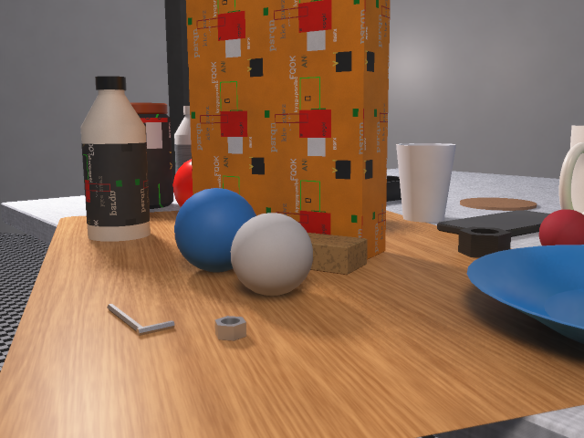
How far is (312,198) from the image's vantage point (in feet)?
1.675

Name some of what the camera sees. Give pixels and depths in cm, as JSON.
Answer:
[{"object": "coaster", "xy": [498, 203], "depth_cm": 80.3}, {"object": "hex key", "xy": [137, 326], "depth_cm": 33.4}]

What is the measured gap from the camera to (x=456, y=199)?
0.882m

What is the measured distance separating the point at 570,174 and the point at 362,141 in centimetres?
19.8

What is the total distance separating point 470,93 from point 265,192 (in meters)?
2.662

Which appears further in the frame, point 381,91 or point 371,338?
point 381,91

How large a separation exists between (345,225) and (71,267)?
0.231 m

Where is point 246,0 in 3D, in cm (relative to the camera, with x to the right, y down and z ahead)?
(-4.0, -19.3, 51.8)

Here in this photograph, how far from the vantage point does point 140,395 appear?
0.258 m

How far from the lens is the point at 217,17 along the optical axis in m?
0.537

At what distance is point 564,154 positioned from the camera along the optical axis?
2861 millimetres

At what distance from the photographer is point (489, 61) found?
9.528ft

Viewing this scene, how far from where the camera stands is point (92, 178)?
22.97 inches

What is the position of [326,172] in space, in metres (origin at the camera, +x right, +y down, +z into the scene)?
(0.029, -0.039, 0.499)

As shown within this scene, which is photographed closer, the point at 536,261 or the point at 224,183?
the point at 536,261

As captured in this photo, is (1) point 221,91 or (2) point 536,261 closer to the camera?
(2) point 536,261

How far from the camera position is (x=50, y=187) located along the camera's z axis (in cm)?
391.6

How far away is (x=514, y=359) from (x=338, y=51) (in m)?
0.286
